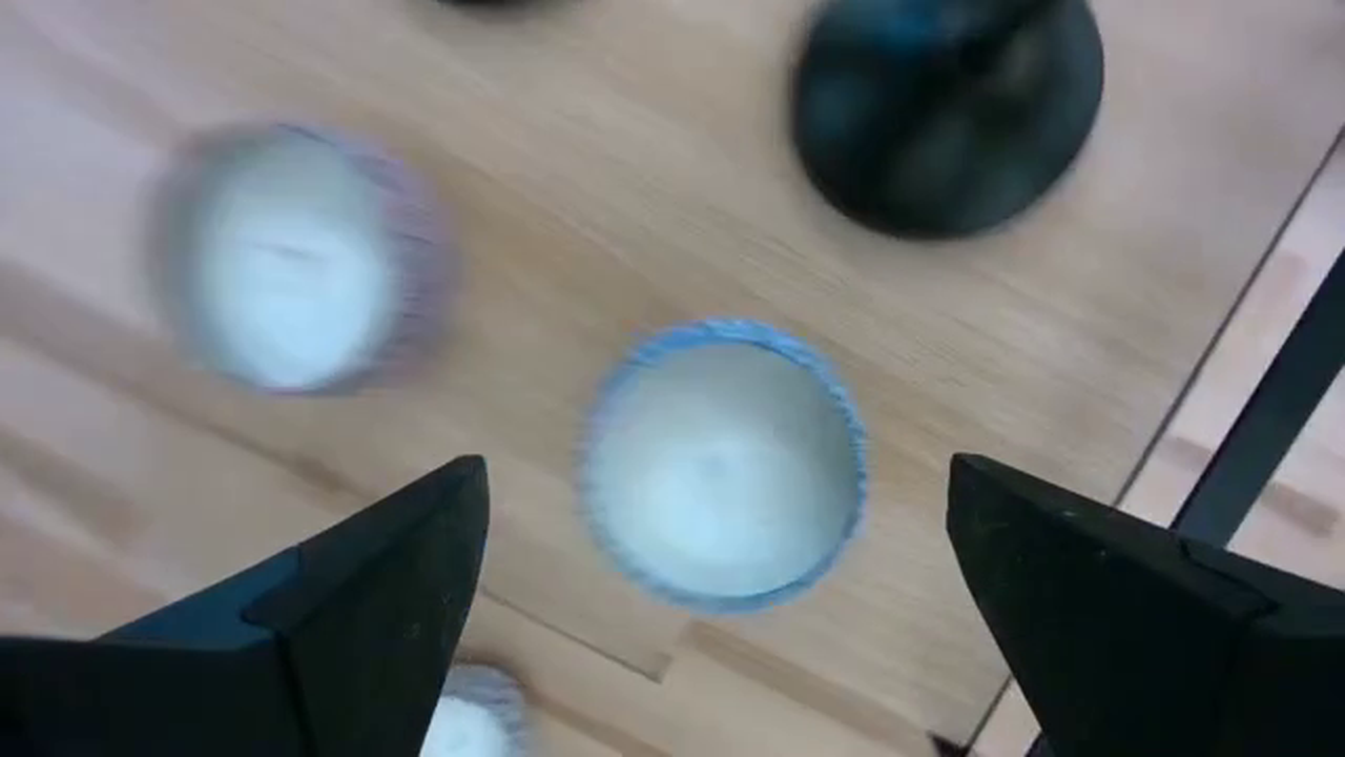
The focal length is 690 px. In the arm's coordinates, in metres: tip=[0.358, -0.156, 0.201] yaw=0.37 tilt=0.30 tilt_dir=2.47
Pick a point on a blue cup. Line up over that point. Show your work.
Blue cup: pixel (723, 488)
Where the gripper would land: (743, 451)
Gap right in the image ~ -0.004 m
Gap up in the image ~ -0.008 m
Image right, in the arm's axes = (cos(yaw), sin(yaw)) = (cos(0.37), sin(0.37)) = (0.932, 0.362)
Image up, in the arm's axes = (-sin(yaw), cos(yaw)) = (-0.362, 0.932)
Move = gap right * image right + gap up * image up = -0.004 * (0.932, 0.362) + (-0.008) * (-0.362, 0.932) = (-0.001, -0.009) m
Target = tip + move = (0.358, -0.156) + (-0.001, -0.009) = (0.357, -0.165) m
Distance to move = sqrt((-0.001)**2 + (-0.009)**2) = 0.009 m
Lined up before the move (within 0.02 m)? 0.009 < 0.02, so yes
